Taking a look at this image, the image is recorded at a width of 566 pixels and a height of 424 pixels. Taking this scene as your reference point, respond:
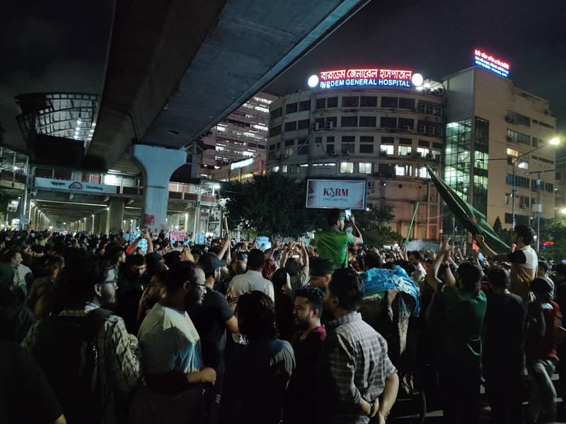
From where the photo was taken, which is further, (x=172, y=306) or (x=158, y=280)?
(x=158, y=280)

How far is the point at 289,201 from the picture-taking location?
38875 millimetres

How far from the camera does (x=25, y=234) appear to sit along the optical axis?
14.9m

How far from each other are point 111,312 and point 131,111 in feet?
56.5

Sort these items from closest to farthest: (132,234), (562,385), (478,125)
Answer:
(562,385), (132,234), (478,125)

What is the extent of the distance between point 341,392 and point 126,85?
15.1 metres

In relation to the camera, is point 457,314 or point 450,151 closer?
point 457,314

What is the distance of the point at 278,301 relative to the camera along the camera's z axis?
4.75 m

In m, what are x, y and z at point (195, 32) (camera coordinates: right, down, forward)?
(-1.99, -4.08, 9.26)

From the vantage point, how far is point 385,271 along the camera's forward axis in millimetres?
4441

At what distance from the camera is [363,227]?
46.3m

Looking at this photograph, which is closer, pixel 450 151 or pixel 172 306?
pixel 172 306

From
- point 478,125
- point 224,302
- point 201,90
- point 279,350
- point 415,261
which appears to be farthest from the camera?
point 478,125

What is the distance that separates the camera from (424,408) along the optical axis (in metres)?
4.82

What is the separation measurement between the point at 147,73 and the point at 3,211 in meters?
26.2

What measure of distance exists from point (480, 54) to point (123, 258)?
233 ft

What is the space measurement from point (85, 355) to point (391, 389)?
6.18ft

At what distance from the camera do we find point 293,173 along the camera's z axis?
6600cm

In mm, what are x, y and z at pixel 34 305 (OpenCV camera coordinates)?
(-2967, 1118, 4859)

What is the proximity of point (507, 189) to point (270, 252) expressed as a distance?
217 feet

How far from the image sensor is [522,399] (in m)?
4.36

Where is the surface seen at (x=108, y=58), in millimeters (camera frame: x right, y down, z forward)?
(-5228, -4613, 12211)

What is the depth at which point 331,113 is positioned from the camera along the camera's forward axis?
207 ft
